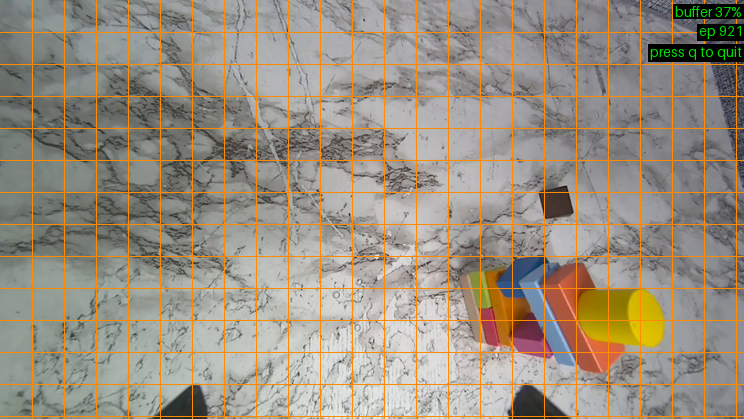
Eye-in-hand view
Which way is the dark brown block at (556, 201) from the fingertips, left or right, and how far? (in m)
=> right by 0.221m
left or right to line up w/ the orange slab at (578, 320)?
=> right
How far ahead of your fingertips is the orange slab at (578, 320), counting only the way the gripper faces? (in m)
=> 0.092m
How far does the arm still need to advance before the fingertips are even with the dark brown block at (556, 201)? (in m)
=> 0.257m
